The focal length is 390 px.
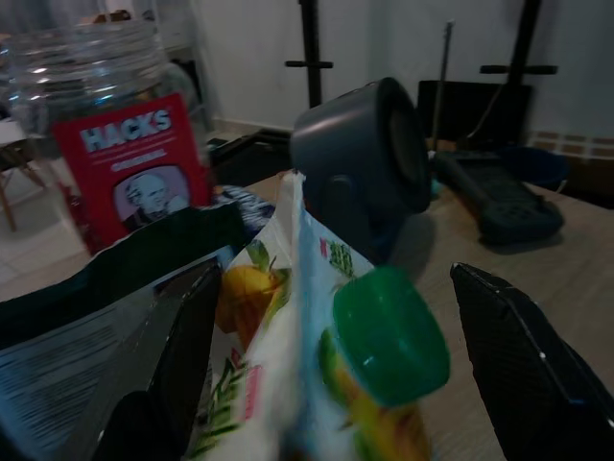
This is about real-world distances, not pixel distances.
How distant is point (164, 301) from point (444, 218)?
0.404 meters

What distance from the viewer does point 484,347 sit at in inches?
3.48

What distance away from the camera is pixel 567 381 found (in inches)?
2.54

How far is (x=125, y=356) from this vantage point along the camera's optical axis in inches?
2.67

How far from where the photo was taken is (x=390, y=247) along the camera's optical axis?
1.293 ft

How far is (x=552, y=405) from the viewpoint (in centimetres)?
6.4

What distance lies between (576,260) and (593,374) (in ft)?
1.150

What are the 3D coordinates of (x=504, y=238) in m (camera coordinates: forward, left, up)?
(0.387, -0.199, -0.005)

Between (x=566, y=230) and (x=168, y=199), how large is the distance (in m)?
0.392

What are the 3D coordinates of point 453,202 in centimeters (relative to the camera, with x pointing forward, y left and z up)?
(46.9, -17.8, 3.9)

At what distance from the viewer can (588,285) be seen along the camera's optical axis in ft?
1.070

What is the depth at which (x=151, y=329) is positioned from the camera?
7.3 cm

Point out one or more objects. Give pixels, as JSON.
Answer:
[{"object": "green screw cap", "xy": [388, 331]}]

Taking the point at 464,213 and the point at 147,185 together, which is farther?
the point at 464,213

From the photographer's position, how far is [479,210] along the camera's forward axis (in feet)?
1.391
